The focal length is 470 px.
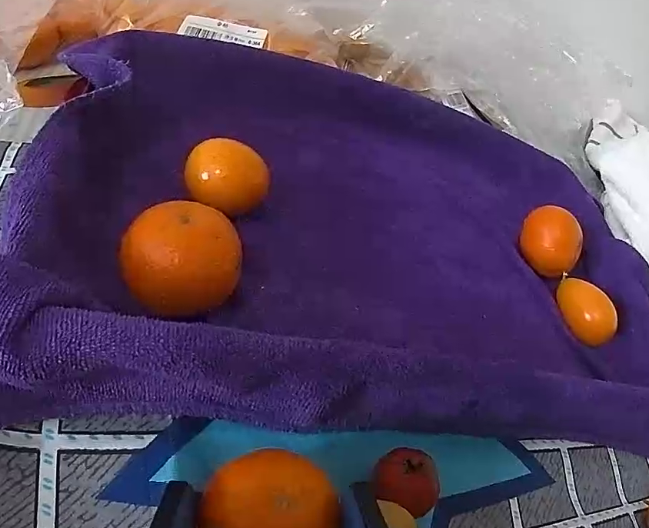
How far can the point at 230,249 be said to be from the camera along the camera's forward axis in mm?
152

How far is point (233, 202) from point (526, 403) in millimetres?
136

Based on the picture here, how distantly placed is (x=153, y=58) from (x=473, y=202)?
0.669ft

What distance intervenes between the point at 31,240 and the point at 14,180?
3.2cm

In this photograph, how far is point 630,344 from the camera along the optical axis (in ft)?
0.826

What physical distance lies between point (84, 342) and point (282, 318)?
0.263ft

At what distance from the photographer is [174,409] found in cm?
12.8

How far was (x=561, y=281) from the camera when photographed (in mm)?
249

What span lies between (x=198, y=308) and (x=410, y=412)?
7.7cm

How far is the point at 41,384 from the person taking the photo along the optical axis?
102 mm

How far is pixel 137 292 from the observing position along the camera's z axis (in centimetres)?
13.9

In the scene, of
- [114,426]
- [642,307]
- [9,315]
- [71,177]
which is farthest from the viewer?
[642,307]

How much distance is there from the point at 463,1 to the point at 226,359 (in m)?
0.371

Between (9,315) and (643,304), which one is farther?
(643,304)

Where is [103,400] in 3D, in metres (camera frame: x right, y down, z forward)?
(-0.061, 0.036, 0.117)

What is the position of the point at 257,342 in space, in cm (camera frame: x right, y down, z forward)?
(-1.8, 2.0, 12.2)

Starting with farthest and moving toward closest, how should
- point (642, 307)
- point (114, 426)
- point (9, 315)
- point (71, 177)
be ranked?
point (642, 307), point (71, 177), point (114, 426), point (9, 315)

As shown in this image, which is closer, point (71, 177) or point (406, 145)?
point (71, 177)

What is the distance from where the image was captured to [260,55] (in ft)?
0.848

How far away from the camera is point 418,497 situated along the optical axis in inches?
5.14

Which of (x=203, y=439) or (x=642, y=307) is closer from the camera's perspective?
(x=203, y=439)

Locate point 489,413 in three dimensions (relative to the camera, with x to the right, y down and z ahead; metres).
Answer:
(0.062, 0.052, 0.161)

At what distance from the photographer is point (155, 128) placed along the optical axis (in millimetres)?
221
